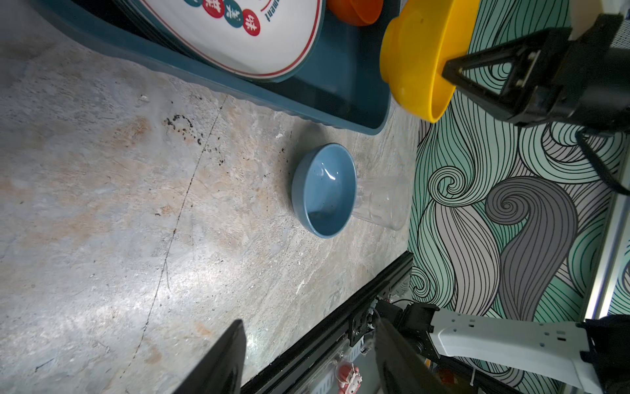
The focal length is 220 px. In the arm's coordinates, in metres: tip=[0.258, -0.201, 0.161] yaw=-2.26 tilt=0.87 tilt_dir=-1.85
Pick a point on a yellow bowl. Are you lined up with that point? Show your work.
Yellow bowl: at (427, 37)
Where the gripper would land, going straight down: (178, 244)
Offset right in the picture ≈ 0.132 m
Offset up in the picture ≈ 0.154 m
Picture right, in the arm's axes = (cos(yaw), sin(yaw)) = (cos(-2.26), sin(-2.26)) = (-0.636, -0.772)
Picture up, in the arm's axes = (-sin(yaw), cos(yaw)) = (0.772, -0.636)
Move = offset right * picture right + offset up * picture up = 0.132 * (-0.636, -0.772) + 0.154 * (0.772, -0.636) = (0.035, -0.200) m
Goal = tip + move = (0.258, -0.201) + (0.035, -0.200) = (0.293, -0.401) m
Length of the move = sqrt(0.035^2 + (-0.200)^2) = 0.203 m
Lined up (within 0.02 m)? 0.203 >= 0.02, so no
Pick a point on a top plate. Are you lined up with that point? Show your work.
Top plate: at (257, 37)
Where the gripper would land, going straight down: (178, 244)
Offset right in the picture ≈ 0.064 m
Offset up in the picture ≈ 0.169 m
Picture right, in the arm's axes = (cos(yaw), sin(yaw)) = (cos(-2.26), sin(-2.26)) = (-0.636, -0.772)
Picture up, in the arm's axes = (-sin(yaw), cos(yaw)) = (0.772, -0.636)
Move = offset right * picture right + offset up * picture up = 0.064 * (-0.636, -0.772) + 0.169 * (0.772, -0.636) = (0.090, -0.157) m
Goal = tip + move = (0.258, -0.201) + (0.090, -0.157) = (0.348, -0.358) m
Length of the move = sqrt(0.090^2 + (-0.157)^2) = 0.181 m
Lined up (within 0.02 m)? 0.181 >= 0.02, so no
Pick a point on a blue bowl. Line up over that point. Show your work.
Blue bowl: at (325, 177)
Where the gripper would land, going straight down: (178, 244)
Offset right in the picture ≈ 0.199 m
Offset up in the picture ≈ 0.048 m
Picture right, in the arm's axes = (cos(yaw), sin(yaw)) = (cos(-2.26), sin(-2.26)) = (-0.636, -0.772)
Picture up, in the arm's axes = (-sin(yaw), cos(yaw)) = (0.772, -0.636)
Move = offset right * picture right + offset up * picture up = 0.199 * (-0.636, -0.772) + 0.048 * (0.772, -0.636) = (-0.090, -0.184) m
Goal = tip + move = (0.258, -0.201) + (-0.090, -0.184) = (0.168, -0.385) m
Length of the move = sqrt((-0.090)^2 + (-0.184)^2) = 0.205 m
Already lined up (within 0.02 m)? 0.205 >= 0.02, so no
